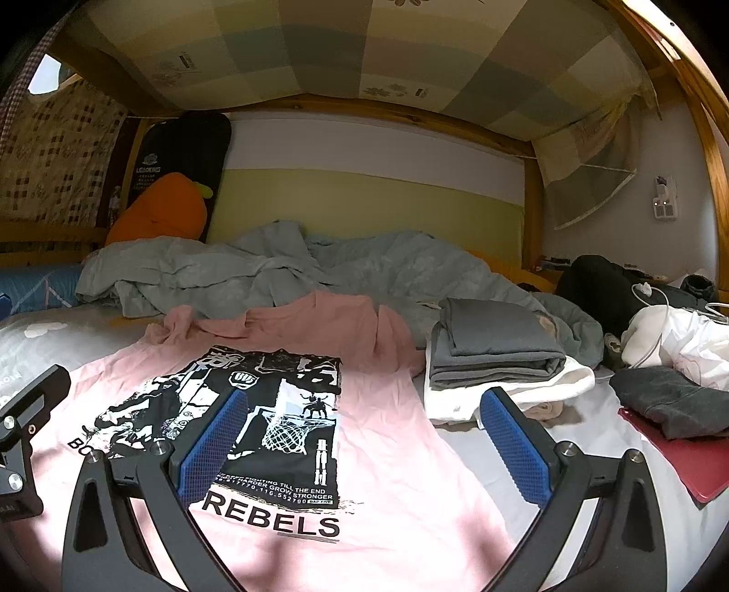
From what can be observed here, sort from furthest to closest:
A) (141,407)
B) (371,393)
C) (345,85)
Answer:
(345,85) → (371,393) → (141,407)

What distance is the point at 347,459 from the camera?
209 mm

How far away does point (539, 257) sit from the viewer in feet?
3.64

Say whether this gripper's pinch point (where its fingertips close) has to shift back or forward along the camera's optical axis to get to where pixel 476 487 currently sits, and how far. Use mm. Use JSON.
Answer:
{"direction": "forward", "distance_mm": 47}

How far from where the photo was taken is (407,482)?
187mm

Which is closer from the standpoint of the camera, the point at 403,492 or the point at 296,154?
the point at 403,492

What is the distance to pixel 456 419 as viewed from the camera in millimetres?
268

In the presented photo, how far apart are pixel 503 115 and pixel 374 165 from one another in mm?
593

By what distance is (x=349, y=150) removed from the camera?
1.05m

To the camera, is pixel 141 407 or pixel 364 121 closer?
pixel 141 407

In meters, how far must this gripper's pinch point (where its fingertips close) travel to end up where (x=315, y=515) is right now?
0.11

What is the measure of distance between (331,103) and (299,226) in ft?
1.85

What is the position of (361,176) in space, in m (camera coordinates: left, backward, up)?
(0.010, -1.070, 0.544)

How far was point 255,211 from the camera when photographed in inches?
40.96

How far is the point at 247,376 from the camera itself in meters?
0.31

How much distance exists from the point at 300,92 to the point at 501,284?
41.38 inches

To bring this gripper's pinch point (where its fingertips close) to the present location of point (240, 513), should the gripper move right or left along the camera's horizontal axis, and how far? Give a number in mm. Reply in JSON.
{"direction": "left", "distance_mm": 81}

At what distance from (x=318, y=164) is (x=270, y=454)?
111.2cm

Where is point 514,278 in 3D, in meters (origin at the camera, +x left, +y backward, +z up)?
(-0.609, -1.020, 0.122)

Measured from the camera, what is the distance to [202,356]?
1.339 ft

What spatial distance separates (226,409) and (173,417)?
0.21 m

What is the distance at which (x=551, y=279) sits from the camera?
0.95 metres

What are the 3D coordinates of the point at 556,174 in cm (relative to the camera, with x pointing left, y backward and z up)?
(-82.2, -89.2, 57.4)

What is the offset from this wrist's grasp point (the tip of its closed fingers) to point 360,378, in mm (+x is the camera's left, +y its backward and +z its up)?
(7, -248, -61)

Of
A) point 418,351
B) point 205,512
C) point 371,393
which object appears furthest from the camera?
point 418,351

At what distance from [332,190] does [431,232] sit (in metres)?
0.45
